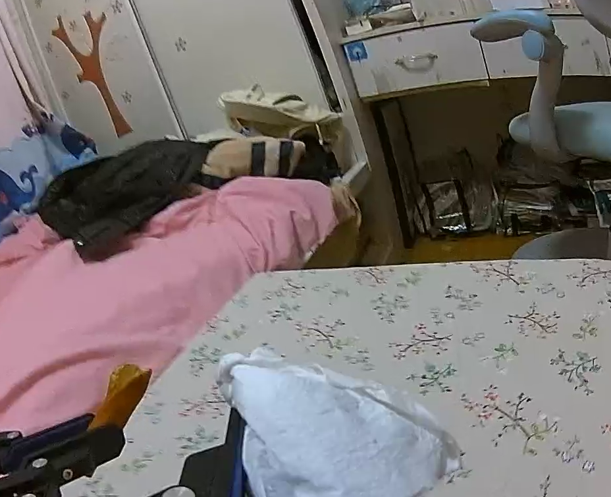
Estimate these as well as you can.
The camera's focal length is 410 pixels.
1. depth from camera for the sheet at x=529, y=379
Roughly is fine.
28 centimeters
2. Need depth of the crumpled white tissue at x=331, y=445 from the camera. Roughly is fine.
8 centimeters
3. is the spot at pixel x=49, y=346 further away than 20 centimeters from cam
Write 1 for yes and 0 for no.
1
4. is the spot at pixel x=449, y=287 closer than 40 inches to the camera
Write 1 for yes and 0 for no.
1
